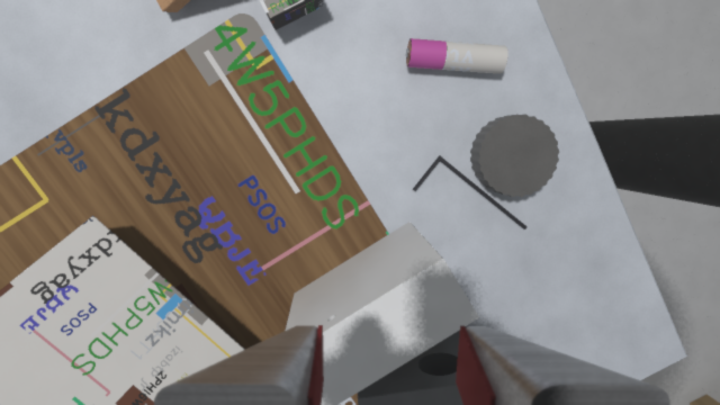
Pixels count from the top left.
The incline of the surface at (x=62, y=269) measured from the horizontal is 31 deg.
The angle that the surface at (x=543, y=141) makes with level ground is 0 deg.
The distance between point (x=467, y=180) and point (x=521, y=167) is 3.8 centimeters.
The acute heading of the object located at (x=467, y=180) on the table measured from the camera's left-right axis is 38 deg.
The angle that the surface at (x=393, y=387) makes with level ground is 89 deg.
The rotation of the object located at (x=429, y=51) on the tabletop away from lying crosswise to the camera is 4 deg.
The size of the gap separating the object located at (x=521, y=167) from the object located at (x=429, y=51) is 2.9 centimeters.
